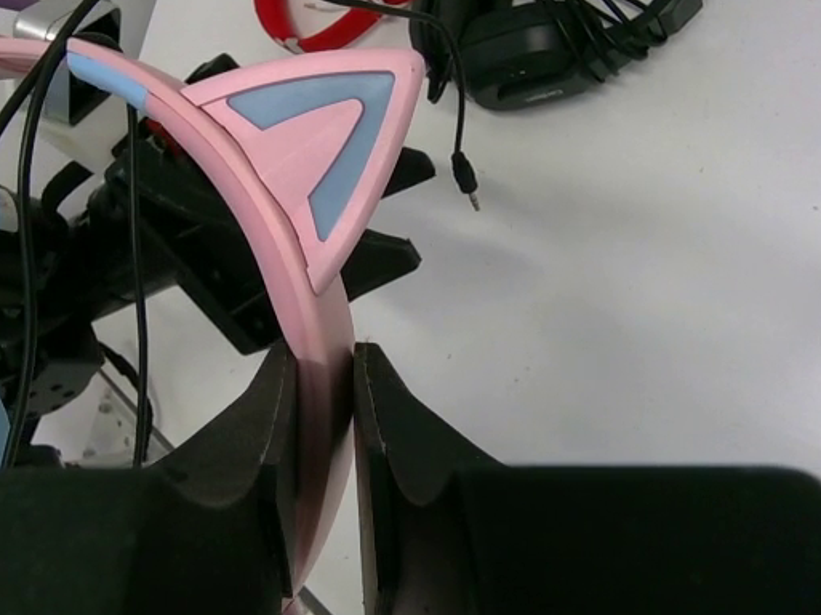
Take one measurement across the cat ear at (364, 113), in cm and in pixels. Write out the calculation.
Actual span ≈ 3.9 cm
Edge pixels: (264, 182), (423, 74)
Span in pixels = √((423 − 264)² + (182 − 74)²) = 192 px
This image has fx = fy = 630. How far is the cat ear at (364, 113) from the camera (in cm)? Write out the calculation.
Distance from the camera = focal length × actual span / span in pixels = 630 × 3.9 / 192 = 12.8 cm
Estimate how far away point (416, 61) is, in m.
0.123
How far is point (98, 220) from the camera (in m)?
0.294
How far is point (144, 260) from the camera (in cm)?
28.7
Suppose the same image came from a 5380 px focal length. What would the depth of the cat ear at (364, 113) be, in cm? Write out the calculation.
Distance from the camera = focal length × actual span / span in pixels = 5380 × 3.9 / 192 = 109.3 cm
